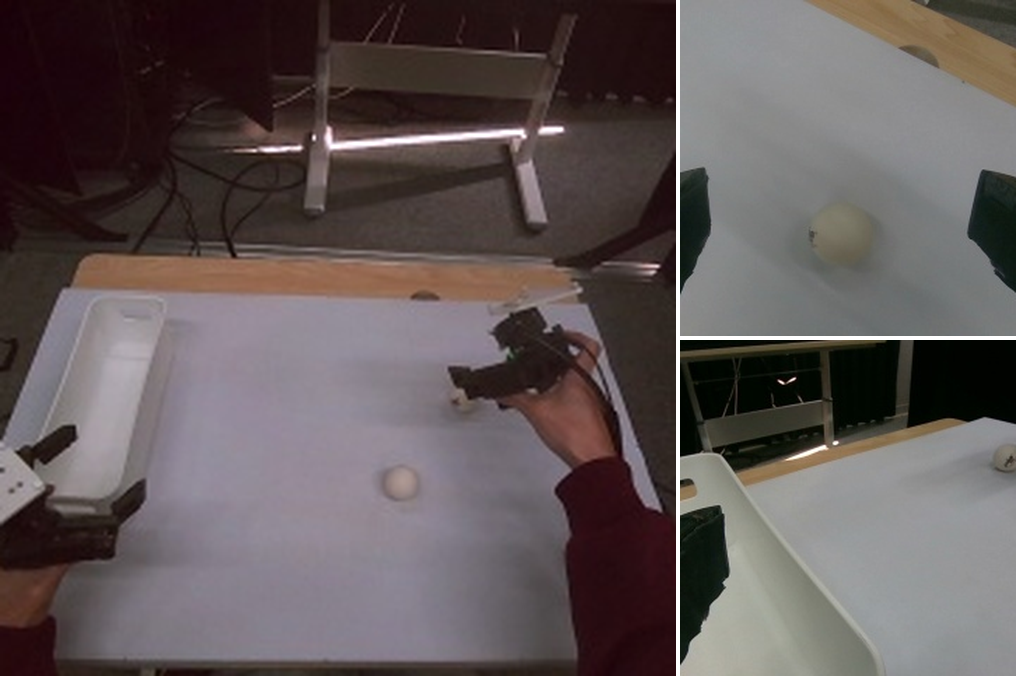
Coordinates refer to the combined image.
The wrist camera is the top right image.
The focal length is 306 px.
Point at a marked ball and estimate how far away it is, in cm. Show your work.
Location: (841, 234)
Edges: (809, 235), (875, 235)
Apparent size = 875 - 809 = 66 px
Real size: about 4.1 cm
Depth = focal length * real size / apparent size = 306 * 4.1 / 66 = 19.0 cm
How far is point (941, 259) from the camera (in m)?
0.212
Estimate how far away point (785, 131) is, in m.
0.249
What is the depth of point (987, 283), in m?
0.207
